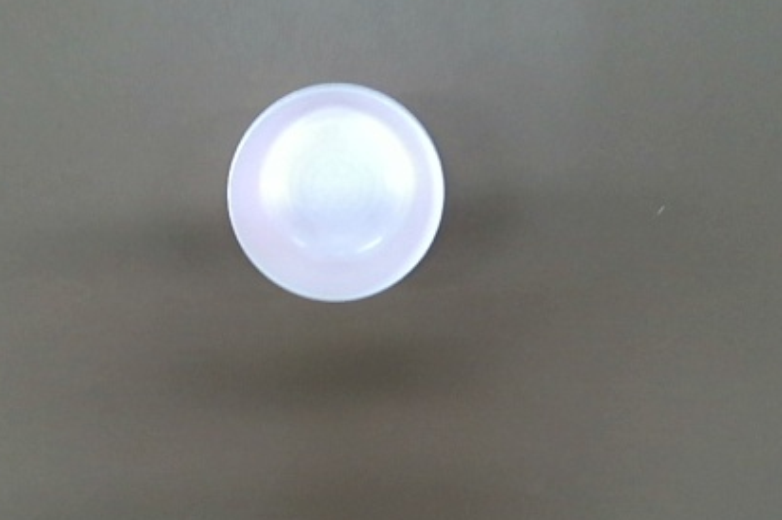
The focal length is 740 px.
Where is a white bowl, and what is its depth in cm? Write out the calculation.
Pixel: (336, 174)
Endpoints: (228, 191), (444, 191)
Size in the image = 444 - 228 = 216 px
True size ~ 12.5 cm
Depth = focal length * true size / size in the image = 740 * 12.5 / 216 = 42.8 cm
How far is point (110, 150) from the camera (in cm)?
44.3
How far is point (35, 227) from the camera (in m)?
0.461
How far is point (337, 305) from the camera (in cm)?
47.0
